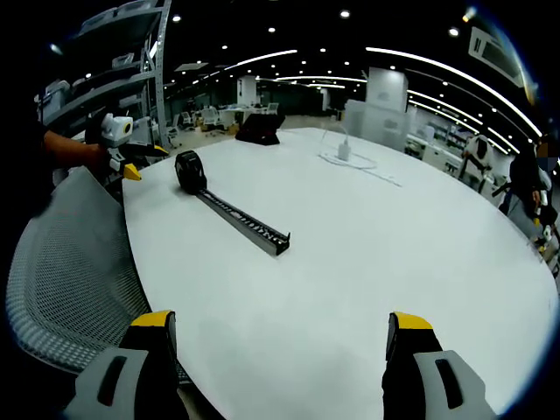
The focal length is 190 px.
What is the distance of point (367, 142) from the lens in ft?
2.510

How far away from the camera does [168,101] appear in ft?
12.437

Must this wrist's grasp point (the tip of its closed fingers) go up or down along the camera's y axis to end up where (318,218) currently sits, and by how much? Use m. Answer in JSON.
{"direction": "up", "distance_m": 0.068}

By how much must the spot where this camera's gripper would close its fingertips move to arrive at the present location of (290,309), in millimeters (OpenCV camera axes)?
(5, 25, 45)

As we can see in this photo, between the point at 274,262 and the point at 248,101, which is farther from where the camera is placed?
the point at 248,101

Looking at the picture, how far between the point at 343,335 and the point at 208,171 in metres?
0.442

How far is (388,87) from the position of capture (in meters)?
3.184

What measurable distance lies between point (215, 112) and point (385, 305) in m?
4.686

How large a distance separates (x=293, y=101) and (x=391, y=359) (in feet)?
19.865

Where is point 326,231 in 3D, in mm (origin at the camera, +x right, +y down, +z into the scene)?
(65, 14, 265)

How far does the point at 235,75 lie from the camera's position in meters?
4.145

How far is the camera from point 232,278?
198 mm

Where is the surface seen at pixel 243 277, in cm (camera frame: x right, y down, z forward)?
(-4.3, 6.3, 20.0)

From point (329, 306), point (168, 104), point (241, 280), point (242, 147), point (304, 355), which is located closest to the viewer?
point (304, 355)

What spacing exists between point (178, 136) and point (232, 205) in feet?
15.423

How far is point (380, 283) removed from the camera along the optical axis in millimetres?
191

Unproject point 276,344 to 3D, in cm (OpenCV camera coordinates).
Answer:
(-0.5, 11.0, 14.1)

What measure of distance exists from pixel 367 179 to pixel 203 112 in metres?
4.544

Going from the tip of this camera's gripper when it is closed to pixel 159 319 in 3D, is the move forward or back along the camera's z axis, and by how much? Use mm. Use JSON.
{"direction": "back", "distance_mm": 40}

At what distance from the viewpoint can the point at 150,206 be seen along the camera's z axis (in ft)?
1.038

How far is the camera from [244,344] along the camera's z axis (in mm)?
140

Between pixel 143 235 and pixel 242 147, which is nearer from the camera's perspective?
pixel 143 235

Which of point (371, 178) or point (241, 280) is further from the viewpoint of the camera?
point (371, 178)

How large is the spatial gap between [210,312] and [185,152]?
1.077ft

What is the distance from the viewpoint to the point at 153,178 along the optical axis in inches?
17.28

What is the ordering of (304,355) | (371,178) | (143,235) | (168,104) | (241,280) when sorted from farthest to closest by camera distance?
(168,104) → (371,178) → (143,235) → (241,280) → (304,355)

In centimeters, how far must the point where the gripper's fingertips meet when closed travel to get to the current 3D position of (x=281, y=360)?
5.9
